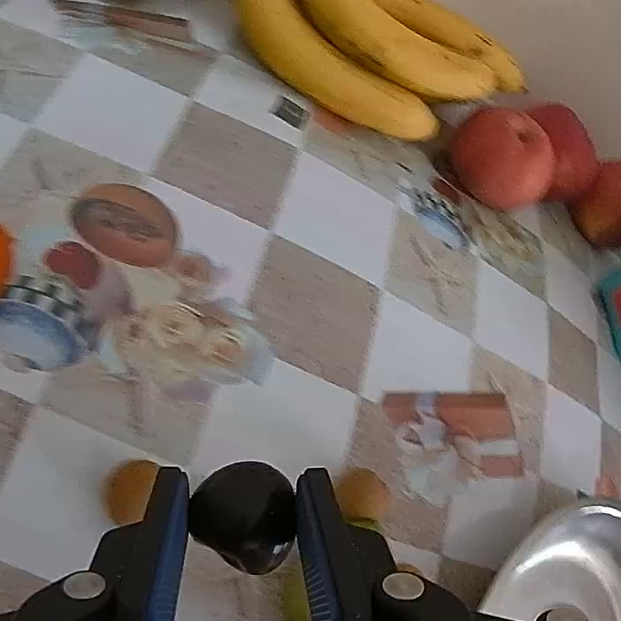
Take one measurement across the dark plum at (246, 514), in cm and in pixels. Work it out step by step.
Actual size ≈ 2.4 cm
Edge pixels: (218, 554), (278, 471)
Size in pixels = √((278 − 218)² + (554 − 471)²) = 102 px
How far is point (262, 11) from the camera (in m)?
0.288
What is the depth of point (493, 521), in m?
0.257
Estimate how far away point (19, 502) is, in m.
0.187
